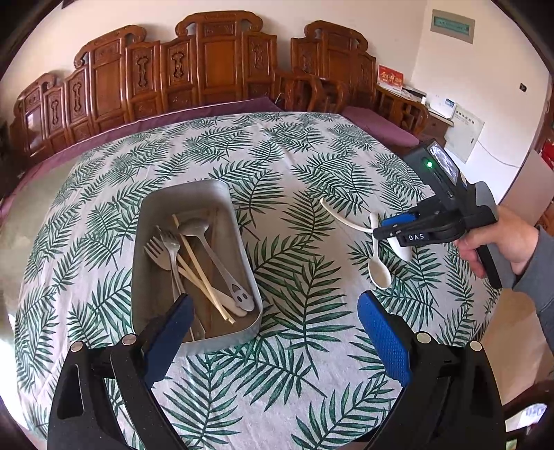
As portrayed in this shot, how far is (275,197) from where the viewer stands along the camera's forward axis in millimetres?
347

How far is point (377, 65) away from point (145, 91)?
1654 millimetres

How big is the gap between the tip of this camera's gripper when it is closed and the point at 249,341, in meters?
0.10

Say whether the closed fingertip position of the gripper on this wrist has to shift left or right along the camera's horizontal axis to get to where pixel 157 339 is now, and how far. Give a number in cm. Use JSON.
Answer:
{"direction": "left", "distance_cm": 5.0}

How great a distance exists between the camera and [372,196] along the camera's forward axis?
1.244 feet

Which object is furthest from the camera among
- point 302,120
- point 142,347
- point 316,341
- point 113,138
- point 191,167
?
point 113,138

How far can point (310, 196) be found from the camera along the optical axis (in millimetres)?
357

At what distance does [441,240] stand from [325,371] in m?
0.18

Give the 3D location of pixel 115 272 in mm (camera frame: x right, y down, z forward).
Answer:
(-222, 51, 227)

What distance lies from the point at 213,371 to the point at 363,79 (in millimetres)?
1796

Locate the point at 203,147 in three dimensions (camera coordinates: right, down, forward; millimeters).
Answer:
(-170, -204, 447)

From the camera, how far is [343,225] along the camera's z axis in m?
0.32

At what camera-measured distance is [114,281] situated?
0.719 feet

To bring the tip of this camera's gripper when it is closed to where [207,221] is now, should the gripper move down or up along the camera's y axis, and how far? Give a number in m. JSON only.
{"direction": "up", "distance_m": 0.056}

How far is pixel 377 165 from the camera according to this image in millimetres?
468

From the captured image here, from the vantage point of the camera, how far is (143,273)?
19.8 centimetres

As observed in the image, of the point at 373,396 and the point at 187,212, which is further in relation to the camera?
the point at 187,212

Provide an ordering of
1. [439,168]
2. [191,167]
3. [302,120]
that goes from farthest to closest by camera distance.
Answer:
[302,120] > [191,167] > [439,168]

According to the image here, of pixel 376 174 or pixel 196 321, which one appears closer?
pixel 196 321

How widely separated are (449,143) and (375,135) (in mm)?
1045

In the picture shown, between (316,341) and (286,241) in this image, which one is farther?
(286,241)

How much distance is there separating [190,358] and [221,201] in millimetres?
215

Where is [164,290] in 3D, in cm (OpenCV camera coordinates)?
(-13.2, 6.5, 22.1)

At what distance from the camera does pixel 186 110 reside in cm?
95.1

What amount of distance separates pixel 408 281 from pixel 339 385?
177mm

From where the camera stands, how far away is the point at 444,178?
0.513 feet

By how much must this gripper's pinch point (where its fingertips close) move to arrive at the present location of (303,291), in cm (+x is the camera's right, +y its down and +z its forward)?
(3.2, 3.1, 11.2)
